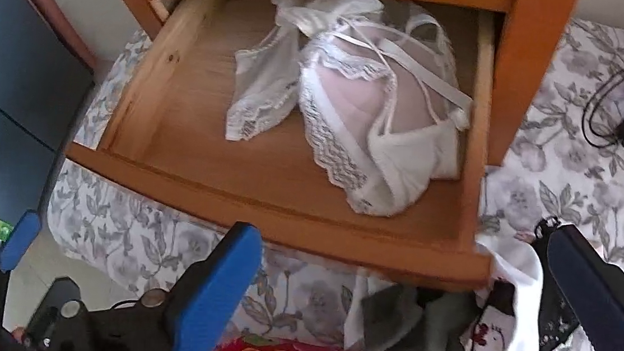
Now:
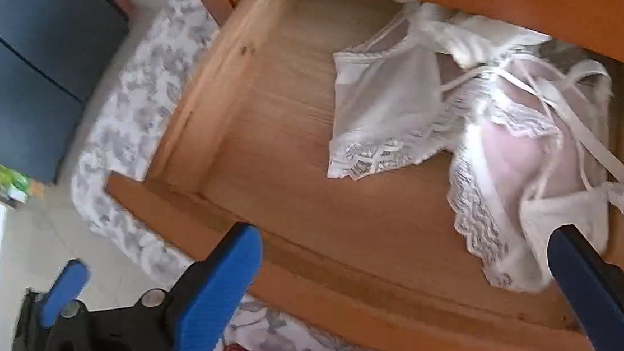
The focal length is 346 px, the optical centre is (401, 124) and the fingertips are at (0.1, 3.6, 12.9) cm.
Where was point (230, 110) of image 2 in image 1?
[162, 104]
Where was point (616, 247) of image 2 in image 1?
[466, 169]
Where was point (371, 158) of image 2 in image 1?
[253, 116]
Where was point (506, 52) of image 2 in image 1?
[341, 19]
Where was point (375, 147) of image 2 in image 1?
[255, 108]
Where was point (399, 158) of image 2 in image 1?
[274, 115]
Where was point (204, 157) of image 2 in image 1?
[144, 138]
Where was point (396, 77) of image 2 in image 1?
[272, 57]
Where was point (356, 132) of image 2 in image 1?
[243, 100]
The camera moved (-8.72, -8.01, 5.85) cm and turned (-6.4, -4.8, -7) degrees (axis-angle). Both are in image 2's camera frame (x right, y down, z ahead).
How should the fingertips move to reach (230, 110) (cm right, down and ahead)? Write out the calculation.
Match in image 1: (162, 104)
Lens distortion: too large to triangulate
Depth by eye ≈ 29.1 cm
Right of the camera ≈ -15.8 cm
Down from the camera ≈ -1.3 cm
From the fingertips = (right, down, depth) - fingertips = (-15.8, -1.3, 29.1) - (0.1, 3.6, 12.9) = (-15.9, -4.9, 16.2) cm
Between the fingers? no
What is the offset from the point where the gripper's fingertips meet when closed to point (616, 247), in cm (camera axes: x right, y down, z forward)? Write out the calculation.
Match in image 1: (466, 169)
Lens distortion: too large to triangulate
Depth by eye ≈ 20.2 cm
Right of the camera ≈ 15.4 cm
Down from the camera ≈ 8.9 cm
From the fingertips = (right, down, depth) - fingertips = (15.4, 8.9, 20.2) - (0.1, 3.6, 12.9) = (15.3, 5.3, 7.3) cm
Between the fingers? no
